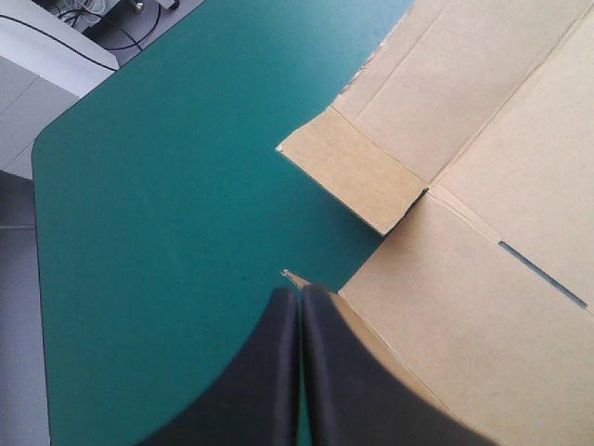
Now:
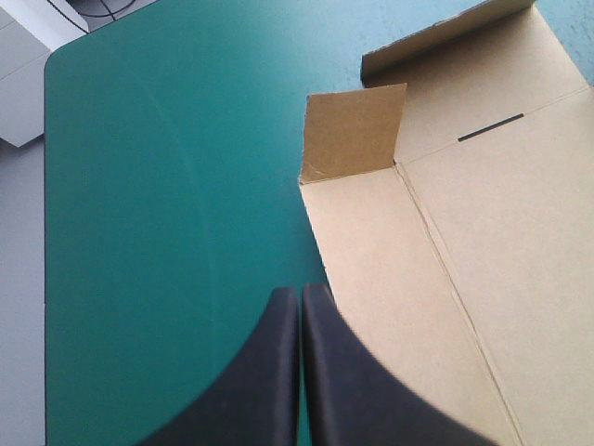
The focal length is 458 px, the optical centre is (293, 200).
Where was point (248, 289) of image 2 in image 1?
hidden
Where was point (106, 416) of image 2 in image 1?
out of view
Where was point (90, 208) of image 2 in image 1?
[83, 322]
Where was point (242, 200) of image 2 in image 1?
[237, 308]
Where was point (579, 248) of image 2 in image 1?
out of view
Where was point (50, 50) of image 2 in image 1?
[78, 97]
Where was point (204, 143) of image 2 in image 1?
[190, 235]
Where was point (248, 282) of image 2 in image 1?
hidden
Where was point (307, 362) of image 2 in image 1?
on the gripper
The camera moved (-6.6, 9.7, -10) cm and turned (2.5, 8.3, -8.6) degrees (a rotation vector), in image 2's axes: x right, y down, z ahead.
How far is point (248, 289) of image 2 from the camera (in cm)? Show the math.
In image 1: hidden, so can't triangulate
Depth ≈ 43.9 cm
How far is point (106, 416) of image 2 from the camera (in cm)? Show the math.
In image 1: out of view, so can't triangulate
Depth ≈ 43.7 cm
